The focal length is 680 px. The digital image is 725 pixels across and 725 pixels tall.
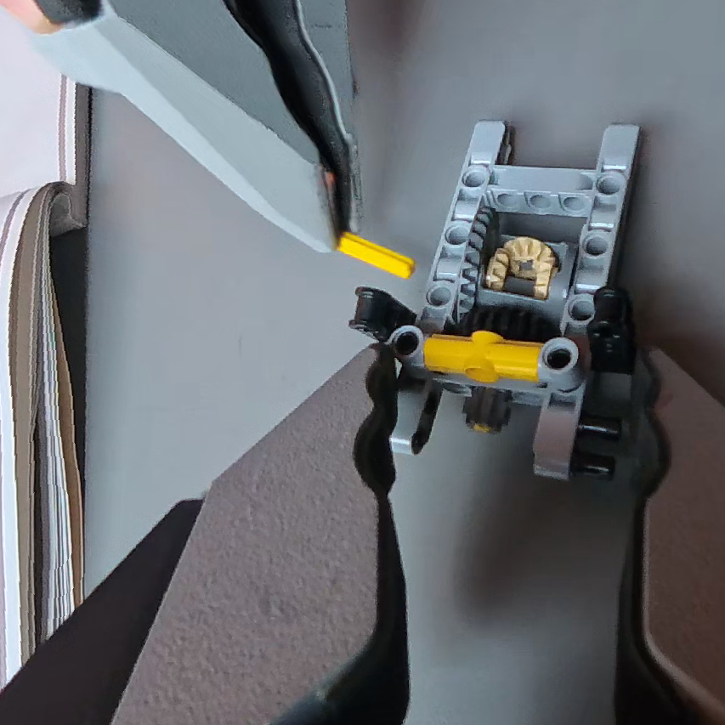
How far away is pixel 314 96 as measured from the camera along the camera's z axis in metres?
0.153

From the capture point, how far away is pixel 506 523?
0.145 metres

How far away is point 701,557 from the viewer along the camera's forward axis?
2.92 inches

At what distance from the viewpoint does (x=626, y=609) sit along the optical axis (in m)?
0.070

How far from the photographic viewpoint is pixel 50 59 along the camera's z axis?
0.544ft

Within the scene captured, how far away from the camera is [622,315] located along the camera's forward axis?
0.392 ft
